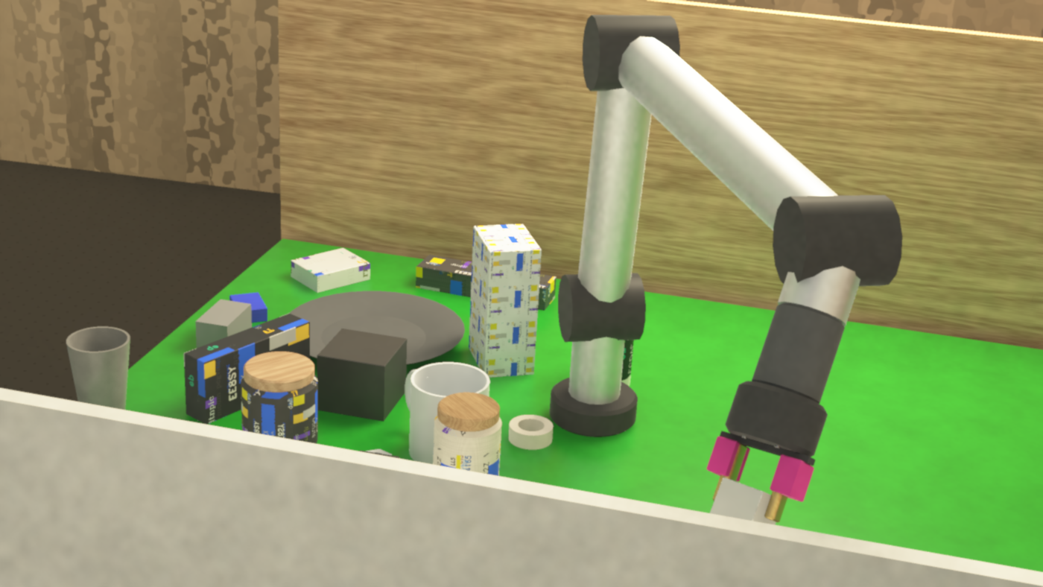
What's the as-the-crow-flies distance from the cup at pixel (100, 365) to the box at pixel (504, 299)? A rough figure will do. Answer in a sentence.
As the crow flies, the cup at pixel (100, 365) to the box at pixel (504, 299) is 51 centimetres.
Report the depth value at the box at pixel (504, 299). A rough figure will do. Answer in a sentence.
The picture puts the box at pixel (504, 299) at a depth of 192 centimetres.
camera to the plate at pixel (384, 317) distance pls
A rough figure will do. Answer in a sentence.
The picture puts the plate at pixel (384, 317) at a depth of 211 centimetres.
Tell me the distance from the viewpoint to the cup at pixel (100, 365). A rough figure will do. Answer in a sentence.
From the lens, the cup at pixel (100, 365) is about 175 centimetres away.
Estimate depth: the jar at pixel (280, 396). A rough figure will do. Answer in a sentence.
Relative to the camera, the jar at pixel (280, 396) sits at a depth of 170 centimetres.
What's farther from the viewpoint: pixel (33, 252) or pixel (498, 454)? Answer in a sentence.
In terms of distance to the camera, between pixel (33, 252) and pixel (498, 454) the larger belongs to pixel (33, 252).
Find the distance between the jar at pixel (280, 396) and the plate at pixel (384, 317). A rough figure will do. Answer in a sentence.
The real-world distance between the jar at pixel (280, 396) and the plate at pixel (384, 317) is approximately 43 centimetres.
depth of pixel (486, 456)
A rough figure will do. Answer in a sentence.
The picture puts pixel (486, 456) at a depth of 162 centimetres.
